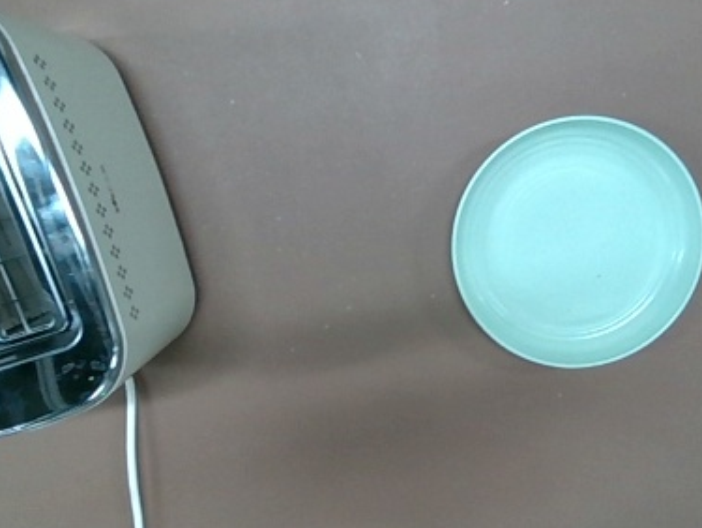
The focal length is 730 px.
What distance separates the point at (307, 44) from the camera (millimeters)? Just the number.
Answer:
573
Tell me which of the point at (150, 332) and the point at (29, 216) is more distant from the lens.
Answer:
point at (150, 332)
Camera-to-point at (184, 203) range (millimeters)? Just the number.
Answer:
598
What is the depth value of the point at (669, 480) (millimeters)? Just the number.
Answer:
610
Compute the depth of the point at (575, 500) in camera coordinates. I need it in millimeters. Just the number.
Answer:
618
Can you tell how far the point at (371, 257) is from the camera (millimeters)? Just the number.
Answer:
596
